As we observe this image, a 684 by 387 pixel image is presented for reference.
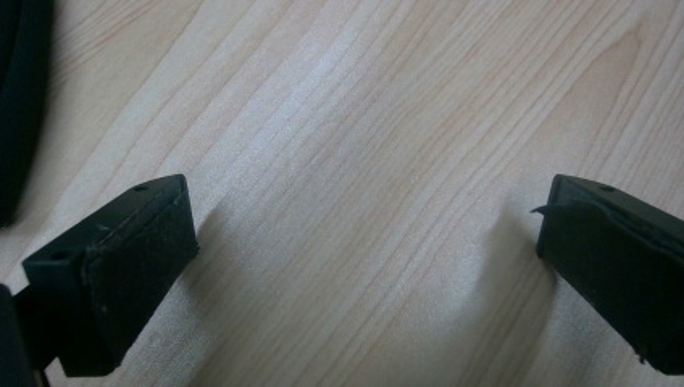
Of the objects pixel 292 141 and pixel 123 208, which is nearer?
pixel 123 208

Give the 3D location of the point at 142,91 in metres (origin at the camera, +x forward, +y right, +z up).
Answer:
(0.111, -0.064, 0.033)

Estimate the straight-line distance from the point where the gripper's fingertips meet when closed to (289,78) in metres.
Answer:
0.040

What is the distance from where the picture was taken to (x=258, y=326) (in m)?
0.091

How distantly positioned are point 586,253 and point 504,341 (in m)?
0.033

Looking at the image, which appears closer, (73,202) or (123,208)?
(123,208)

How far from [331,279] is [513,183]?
61 millimetres

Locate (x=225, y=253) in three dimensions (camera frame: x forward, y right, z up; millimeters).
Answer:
(97, -32, -17)

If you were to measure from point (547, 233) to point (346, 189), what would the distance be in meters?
0.053

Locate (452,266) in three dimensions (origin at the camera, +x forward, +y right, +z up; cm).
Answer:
(9.7, 3.0, -2.0)

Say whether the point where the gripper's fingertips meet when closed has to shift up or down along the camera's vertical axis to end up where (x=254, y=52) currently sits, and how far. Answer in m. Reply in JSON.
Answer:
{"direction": "up", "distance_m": 0.042}

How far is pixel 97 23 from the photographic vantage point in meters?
0.119

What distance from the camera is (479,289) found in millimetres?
95

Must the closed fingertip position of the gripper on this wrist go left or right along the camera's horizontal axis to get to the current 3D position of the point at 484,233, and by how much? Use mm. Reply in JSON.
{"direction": "right", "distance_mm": 36}

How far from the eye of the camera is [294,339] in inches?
3.55

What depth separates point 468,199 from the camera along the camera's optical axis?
0.102m

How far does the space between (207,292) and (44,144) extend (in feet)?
0.227

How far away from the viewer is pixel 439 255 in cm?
9.7

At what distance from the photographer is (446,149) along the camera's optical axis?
0.350 feet

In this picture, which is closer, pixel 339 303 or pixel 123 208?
pixel 123 208

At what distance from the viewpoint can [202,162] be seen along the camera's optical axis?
10.4 cm

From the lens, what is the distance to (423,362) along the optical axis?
89mm

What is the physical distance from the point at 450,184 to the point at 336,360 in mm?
58

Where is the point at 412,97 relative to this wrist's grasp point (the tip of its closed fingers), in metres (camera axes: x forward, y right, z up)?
(0.004, 0.018, 0.026)

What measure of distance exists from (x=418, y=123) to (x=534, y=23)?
0.191 feet
